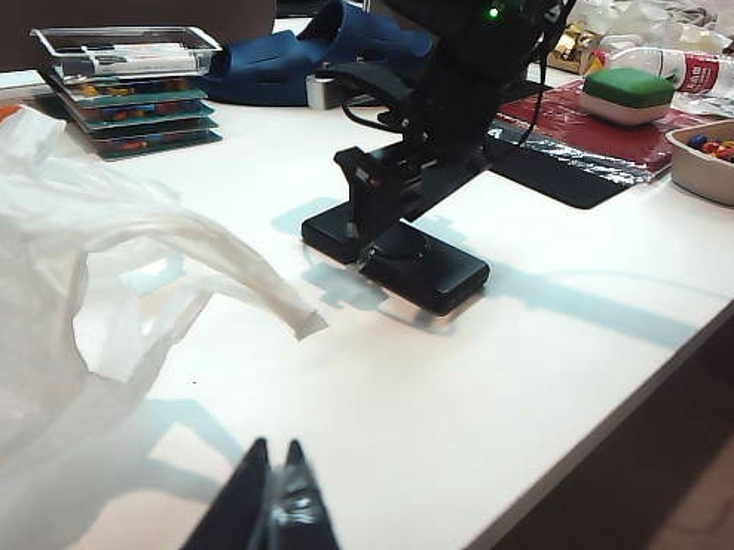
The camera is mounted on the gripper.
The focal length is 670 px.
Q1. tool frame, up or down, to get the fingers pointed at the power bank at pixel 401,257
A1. Down

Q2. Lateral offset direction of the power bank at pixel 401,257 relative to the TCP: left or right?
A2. Right

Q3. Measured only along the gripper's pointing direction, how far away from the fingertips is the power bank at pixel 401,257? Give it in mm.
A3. 353mm

